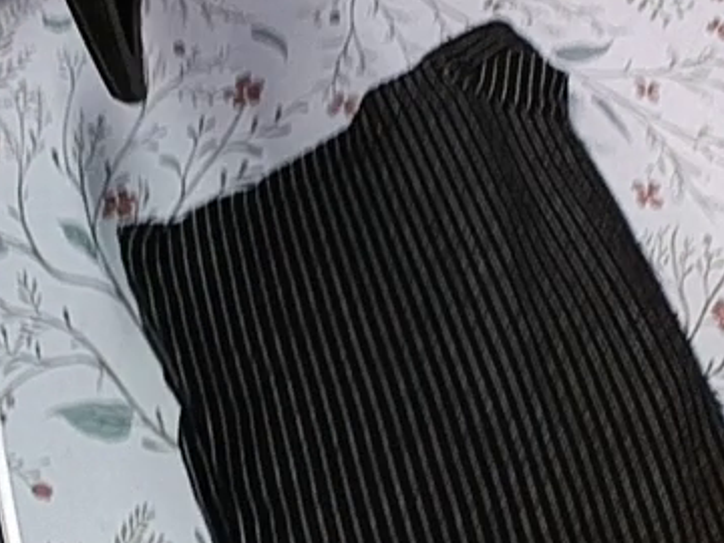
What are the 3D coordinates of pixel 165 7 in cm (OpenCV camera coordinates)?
(-10.1, -14.4, 34.1)

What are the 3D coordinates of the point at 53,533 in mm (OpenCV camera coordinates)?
(-102, 87, 201)

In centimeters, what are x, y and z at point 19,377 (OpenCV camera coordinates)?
(-12.8, 3.8, 23.2)

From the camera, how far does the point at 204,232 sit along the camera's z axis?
0.807ft

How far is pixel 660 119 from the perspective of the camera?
28.4cm

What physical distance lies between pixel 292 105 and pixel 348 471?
0.163 m

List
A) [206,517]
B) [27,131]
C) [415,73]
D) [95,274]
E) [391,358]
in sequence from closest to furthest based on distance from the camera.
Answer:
[206,517] → [391,358] → [95,274] → [415,73] → [27,131]

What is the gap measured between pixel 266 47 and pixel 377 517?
22.3 cm

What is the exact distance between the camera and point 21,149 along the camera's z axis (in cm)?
29.3

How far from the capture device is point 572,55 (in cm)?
30.6

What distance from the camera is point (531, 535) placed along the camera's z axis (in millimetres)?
189

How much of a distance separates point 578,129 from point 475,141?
55 mm

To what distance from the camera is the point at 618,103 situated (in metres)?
0.288

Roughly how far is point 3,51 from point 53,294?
0.179m

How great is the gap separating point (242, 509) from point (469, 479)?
0.229 feet

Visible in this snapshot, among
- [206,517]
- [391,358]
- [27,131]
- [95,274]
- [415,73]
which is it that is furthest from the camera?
[27,131]

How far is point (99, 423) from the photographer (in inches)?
8.71

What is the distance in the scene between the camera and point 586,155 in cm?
26.0

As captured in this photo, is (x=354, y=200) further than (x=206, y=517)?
Yes

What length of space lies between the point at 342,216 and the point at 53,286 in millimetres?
117

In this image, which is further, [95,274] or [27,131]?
[27,131]

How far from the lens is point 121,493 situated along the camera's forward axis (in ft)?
0.682

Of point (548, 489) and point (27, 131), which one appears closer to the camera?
point (548, 489)
